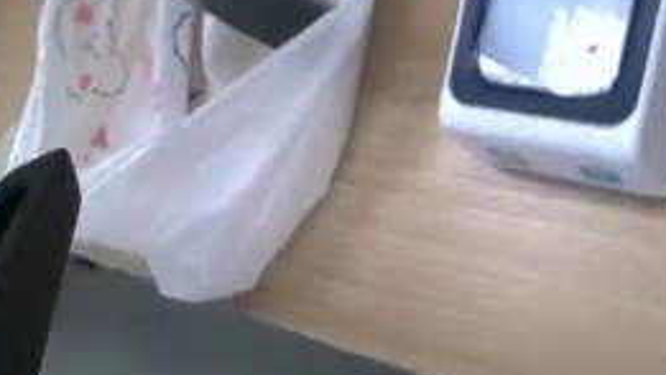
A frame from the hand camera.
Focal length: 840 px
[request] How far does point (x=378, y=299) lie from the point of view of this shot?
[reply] Point (x=378, y=299) is at a depth of 0.412 meters.
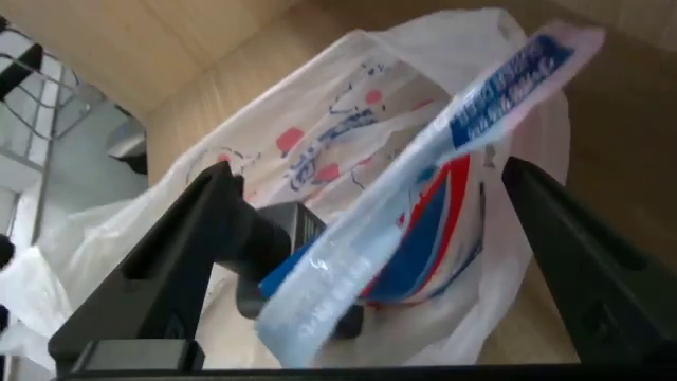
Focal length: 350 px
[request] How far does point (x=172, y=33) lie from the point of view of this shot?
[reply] Point (x=172, y=33) is at a depth of 0.469 meters.
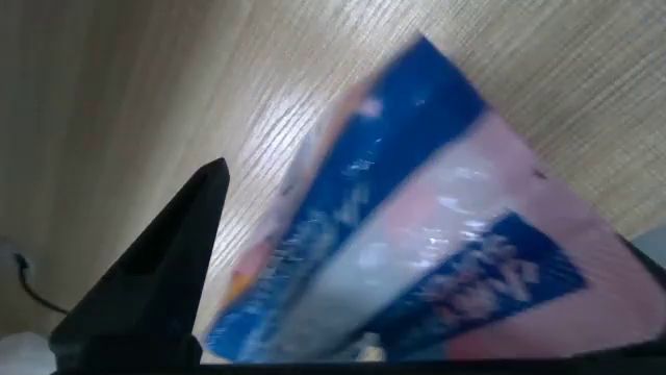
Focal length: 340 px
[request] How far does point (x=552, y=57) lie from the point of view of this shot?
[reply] Point (x=552, y=57) is at a depth of 0.185 meters.
